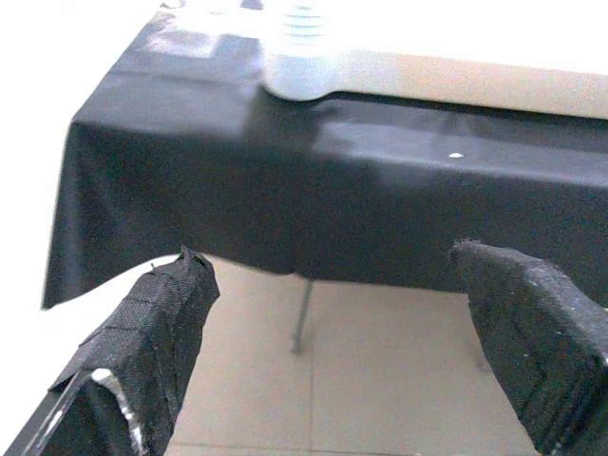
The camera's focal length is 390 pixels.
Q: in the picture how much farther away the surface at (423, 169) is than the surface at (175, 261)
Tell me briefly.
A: About 15.5 cm.
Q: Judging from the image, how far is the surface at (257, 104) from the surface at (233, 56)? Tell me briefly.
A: Around 6.7 cm, point to point.
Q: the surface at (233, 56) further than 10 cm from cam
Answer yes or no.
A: Yes.
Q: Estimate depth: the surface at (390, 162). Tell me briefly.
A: Around 24.7 cm.
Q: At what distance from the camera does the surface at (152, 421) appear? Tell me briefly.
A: Looks like 7.1 cm.
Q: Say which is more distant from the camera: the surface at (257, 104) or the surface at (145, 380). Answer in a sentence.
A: I think the surface at (257, 104).
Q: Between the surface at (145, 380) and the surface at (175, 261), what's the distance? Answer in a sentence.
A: I'd say 3.1 cm.
